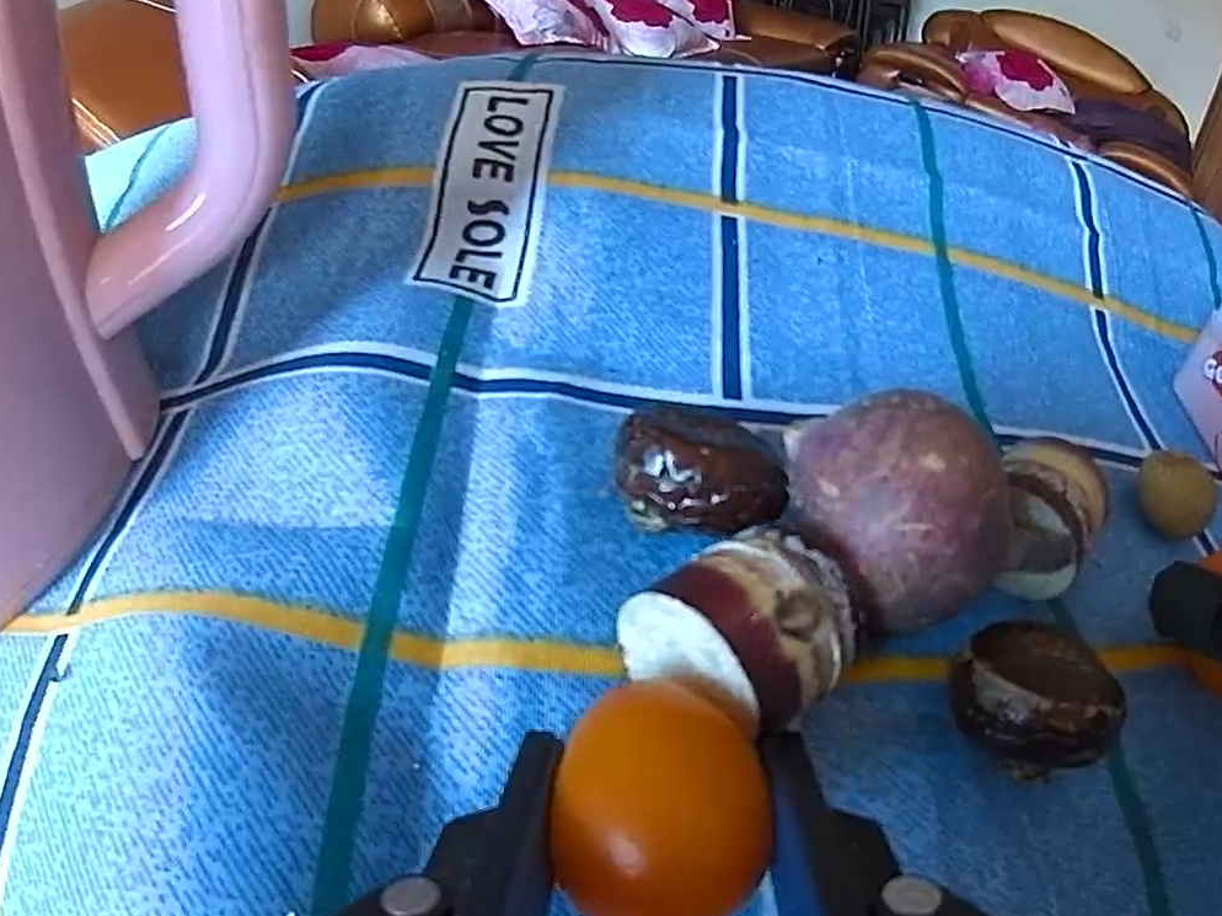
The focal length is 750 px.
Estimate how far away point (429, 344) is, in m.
0.188
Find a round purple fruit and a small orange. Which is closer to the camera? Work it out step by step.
Round purple fruit: pixel (899, 507), depth ~ 12.8 cm
Small orange: pixel (660, 813), depth ~ 9.3 cm
Comparison: 9.3 < 12.8
Closer: small orange
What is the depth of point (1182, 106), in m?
2.665
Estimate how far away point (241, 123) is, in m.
0.119
